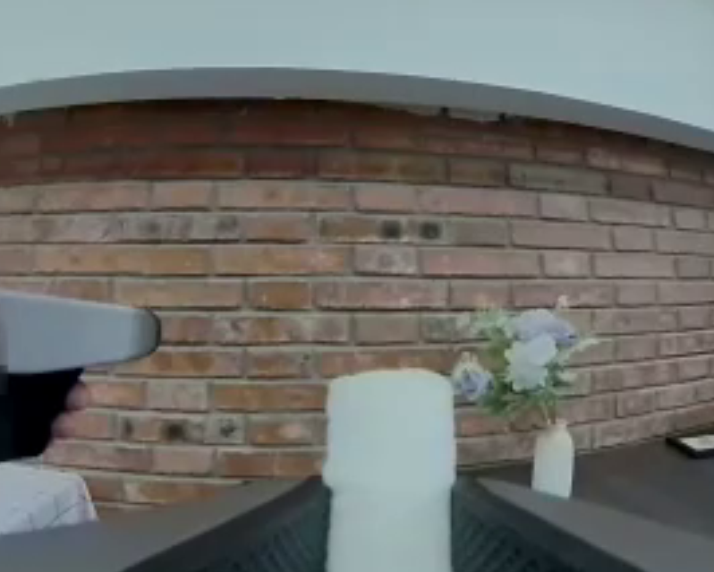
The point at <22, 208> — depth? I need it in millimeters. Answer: Approximately 657 millimeters
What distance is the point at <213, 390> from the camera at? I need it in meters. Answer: Approximately 0.666 meters
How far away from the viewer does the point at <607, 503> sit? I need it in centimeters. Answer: Approximately 49.6 centimeters
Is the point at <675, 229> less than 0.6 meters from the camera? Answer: No
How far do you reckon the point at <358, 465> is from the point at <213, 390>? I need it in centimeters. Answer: Approximately 62.5 centimeters
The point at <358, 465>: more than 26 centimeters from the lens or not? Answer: No
